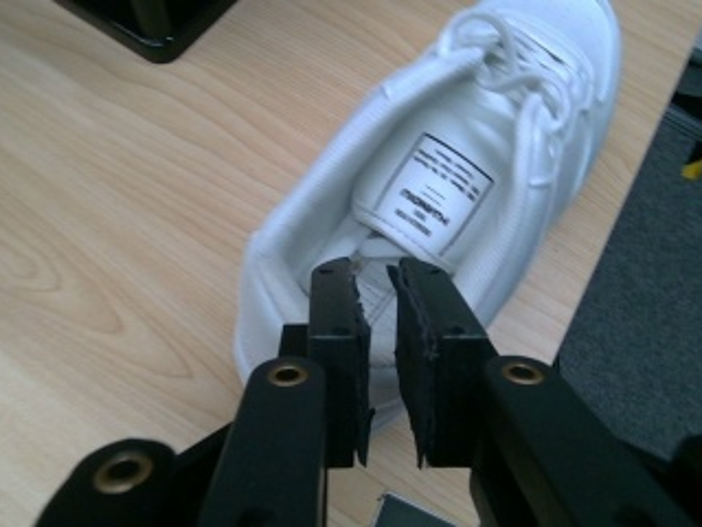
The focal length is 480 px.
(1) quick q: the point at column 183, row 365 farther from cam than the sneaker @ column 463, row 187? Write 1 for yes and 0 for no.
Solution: 1
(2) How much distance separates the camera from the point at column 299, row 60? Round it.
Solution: 28 cm
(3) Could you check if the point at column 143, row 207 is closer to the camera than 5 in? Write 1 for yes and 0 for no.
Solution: 0
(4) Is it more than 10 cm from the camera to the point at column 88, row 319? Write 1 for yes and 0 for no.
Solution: 1
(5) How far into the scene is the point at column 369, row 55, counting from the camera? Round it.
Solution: 29 cm
